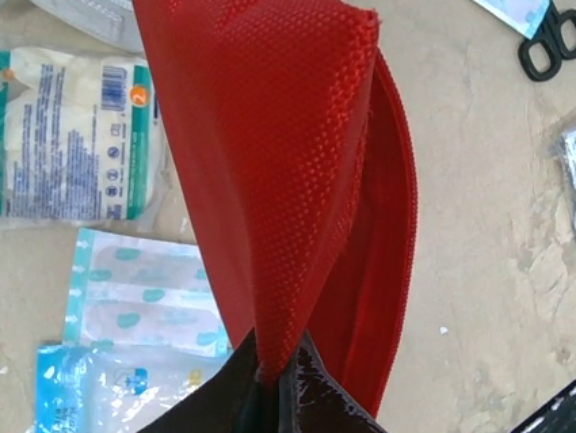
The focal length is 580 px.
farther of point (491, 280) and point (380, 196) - Point (491, 280).
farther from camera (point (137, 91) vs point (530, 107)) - Point (530, 107).
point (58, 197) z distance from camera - 29.6 centimetres.
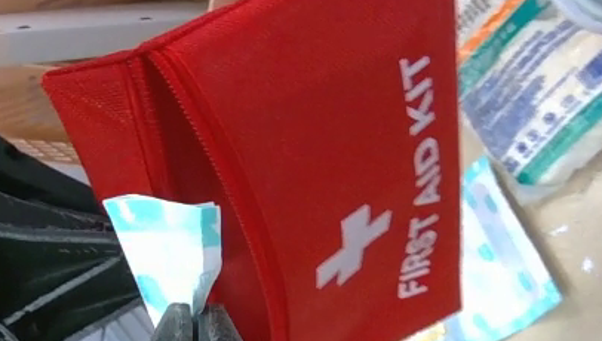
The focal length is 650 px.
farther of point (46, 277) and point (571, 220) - Point (571, 220).
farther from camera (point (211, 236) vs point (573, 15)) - Point (573, 15).
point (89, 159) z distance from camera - 19.0 centimetres.
